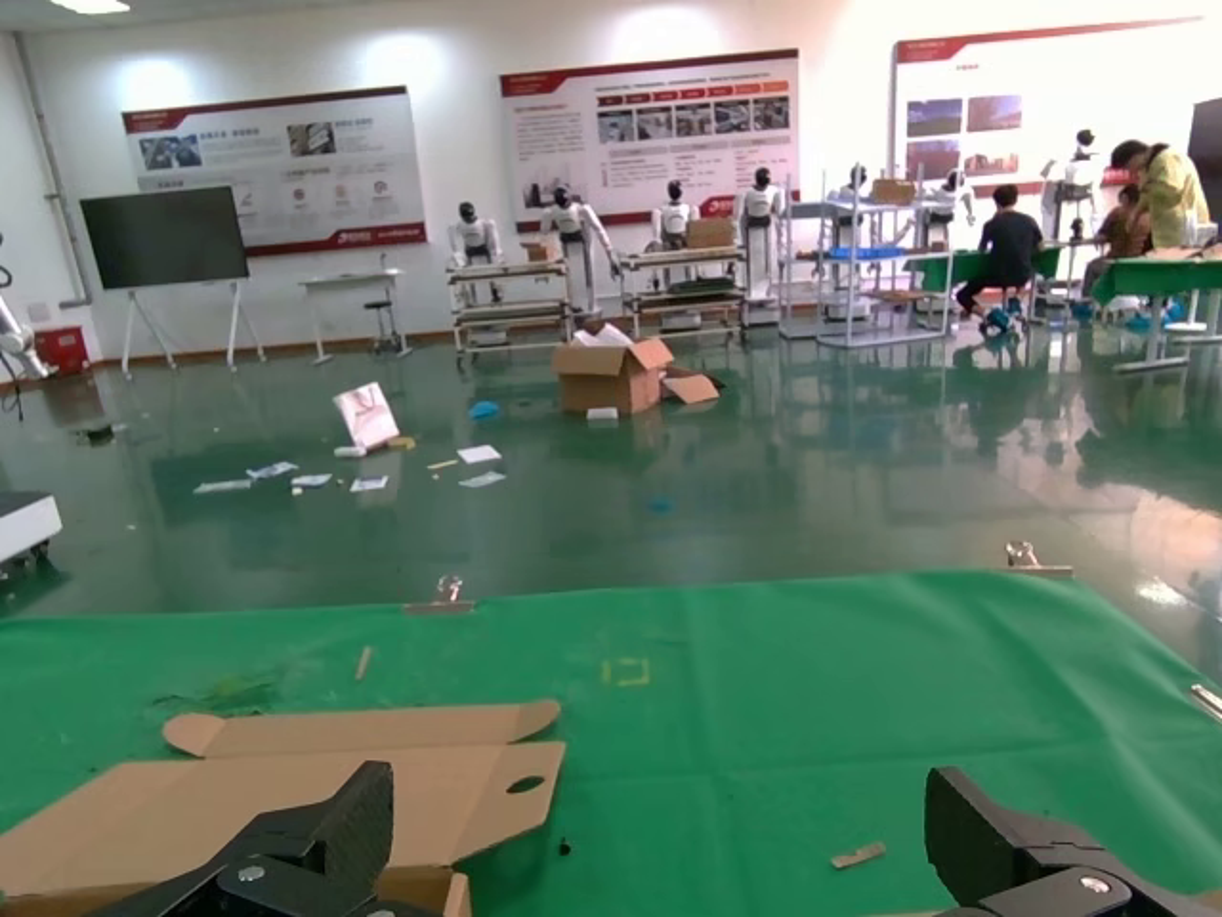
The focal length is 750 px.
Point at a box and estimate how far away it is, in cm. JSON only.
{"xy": [600, 377], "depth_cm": 431.9}
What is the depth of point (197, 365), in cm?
703.3
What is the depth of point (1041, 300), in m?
6.221
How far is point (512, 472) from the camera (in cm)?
375.2
